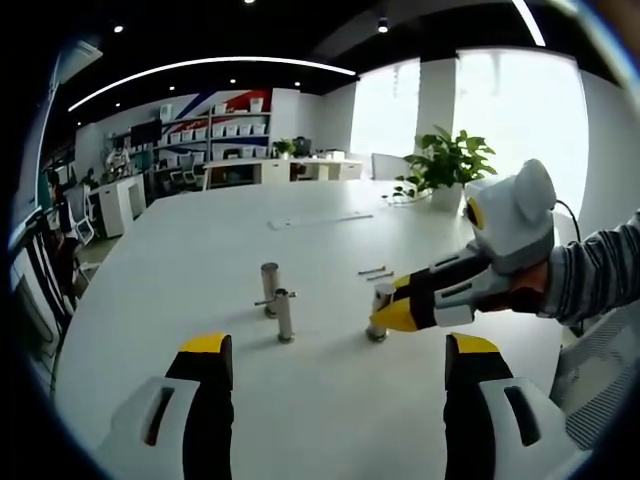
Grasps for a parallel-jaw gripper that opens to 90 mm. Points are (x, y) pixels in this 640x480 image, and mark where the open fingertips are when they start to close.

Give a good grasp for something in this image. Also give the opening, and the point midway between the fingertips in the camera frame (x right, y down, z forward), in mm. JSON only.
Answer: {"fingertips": [[269, 317], [304, 315]], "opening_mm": 34, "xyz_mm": [-45, 69, 192]}

